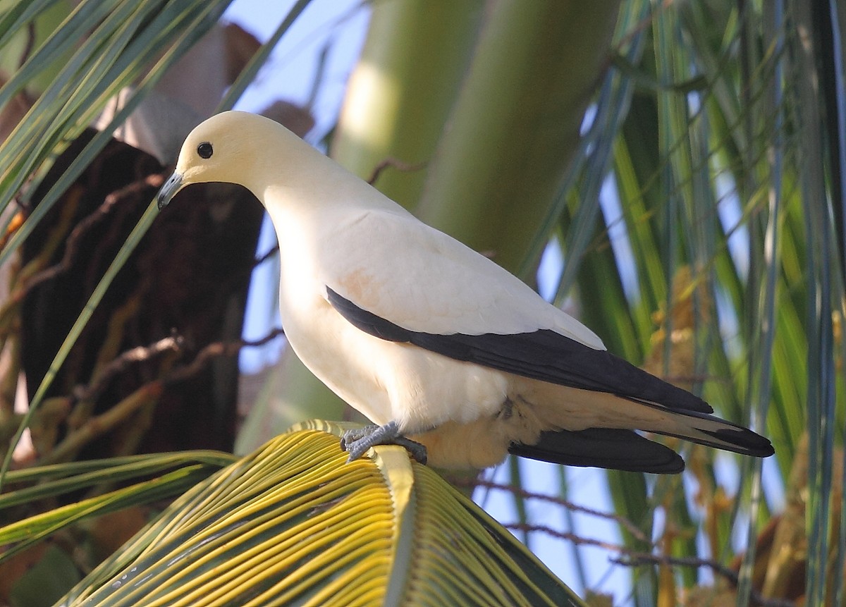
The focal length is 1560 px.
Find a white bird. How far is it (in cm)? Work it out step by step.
Pixel: (437, 327)
Edges: (179, 158), (767, 454)
Size in pixels = √((767 − 179)² + (454 − 158)²) = 658 px
Real size ≈ 37.5 cm
Distance from the camera = focal length × real size / size in pixels = 1560 × 37.5 / 658 = 88.9 cm
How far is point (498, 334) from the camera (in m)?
0.870
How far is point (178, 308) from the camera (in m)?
1.179
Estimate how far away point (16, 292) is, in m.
1.092
